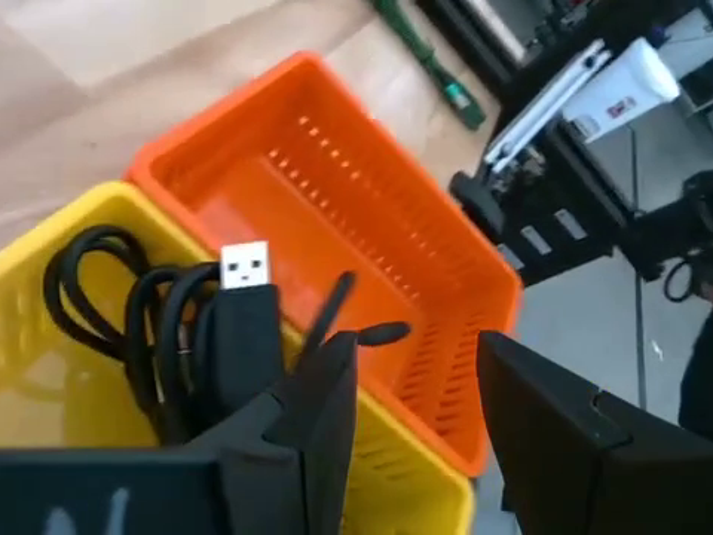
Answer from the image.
(1) Straight-line distance, the spot at column 315, row 168 to the yellow basket at column 2, row 372? Roughly is fine.
Solution: 6 inches.
(2) So how far away from us is the yellow basket at column 2, row 372 in this picture? Roughly is fine.
Solution: 6 inches.
(3) Depth reading at the orange basket at column 343, row 193? Roughly is fine.
Solution: 10 inches.
(4) Estimate the camera's range to the spot at column 385, row 106. Roughly is fine.
Solution: 15 inches.
(5) how far is the spot at column 385, row 106 from the orange basket at column 343, row 193 in real life
Roughly is fine.
Solution: 6 inches.
(6) I'm checking: the spot at column 697, row 465 further than 3 inches from the camera?
Solution: Nope.
